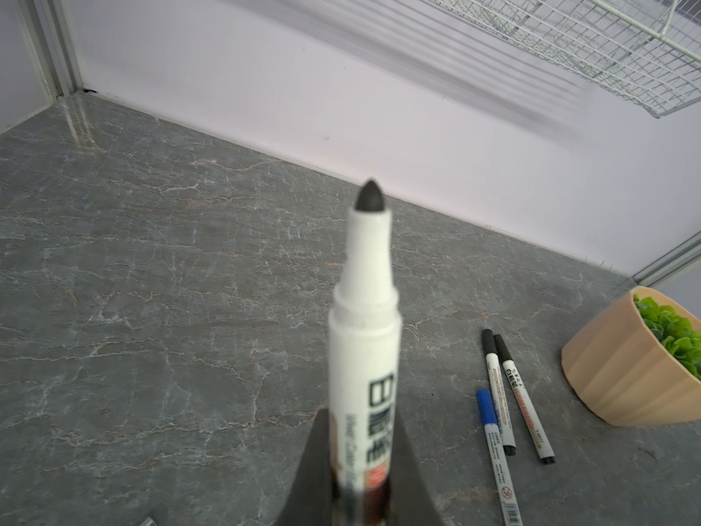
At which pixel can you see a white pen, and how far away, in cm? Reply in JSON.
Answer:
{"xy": [363, 347], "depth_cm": 5.3}

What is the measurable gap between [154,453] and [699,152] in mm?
858

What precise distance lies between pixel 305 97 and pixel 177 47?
0.190 meters

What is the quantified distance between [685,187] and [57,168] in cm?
99.1

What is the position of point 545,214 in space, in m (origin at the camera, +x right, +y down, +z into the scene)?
(0.390, -0.090, 0.590)

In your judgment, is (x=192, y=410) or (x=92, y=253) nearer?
(x=192, y=410)

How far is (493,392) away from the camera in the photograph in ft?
1.111

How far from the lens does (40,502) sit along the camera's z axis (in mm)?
186

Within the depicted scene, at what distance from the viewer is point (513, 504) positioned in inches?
10.45

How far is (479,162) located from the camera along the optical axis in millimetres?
524

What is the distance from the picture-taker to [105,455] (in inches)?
8.21

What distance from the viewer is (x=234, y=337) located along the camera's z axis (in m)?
0.288

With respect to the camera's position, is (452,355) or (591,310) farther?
(591,310)

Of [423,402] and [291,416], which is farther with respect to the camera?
[423,402]

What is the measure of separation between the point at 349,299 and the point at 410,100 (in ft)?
1.607

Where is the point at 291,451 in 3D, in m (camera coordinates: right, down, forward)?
(-0.049, 0.145, 0.246)

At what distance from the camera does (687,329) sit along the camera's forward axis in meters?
0.324

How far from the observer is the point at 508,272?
51.0cm
